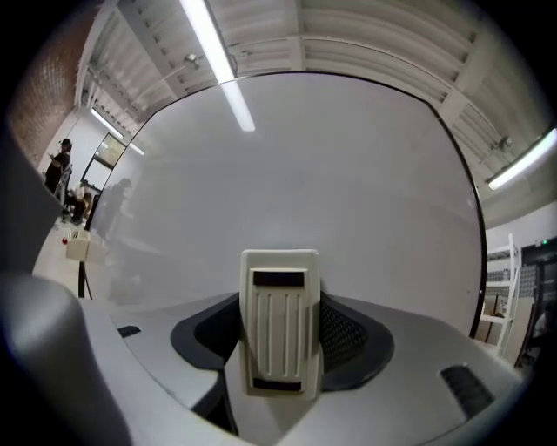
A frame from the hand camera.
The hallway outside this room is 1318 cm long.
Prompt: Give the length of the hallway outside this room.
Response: 1318 cm

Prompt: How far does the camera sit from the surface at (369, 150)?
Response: It's roughly 14.4 centimetres from the lens.

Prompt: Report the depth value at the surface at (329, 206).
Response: That's 12.7 centimetres.

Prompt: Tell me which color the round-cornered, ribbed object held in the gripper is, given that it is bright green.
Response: The ribbed object in the gripper is not green; it is white or cream.

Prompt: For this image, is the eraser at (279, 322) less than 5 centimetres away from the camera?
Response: No

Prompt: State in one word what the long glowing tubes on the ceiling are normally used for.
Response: lighting

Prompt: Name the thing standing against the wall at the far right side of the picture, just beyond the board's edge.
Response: a white shelving unit

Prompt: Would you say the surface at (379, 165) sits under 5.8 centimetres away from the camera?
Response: No

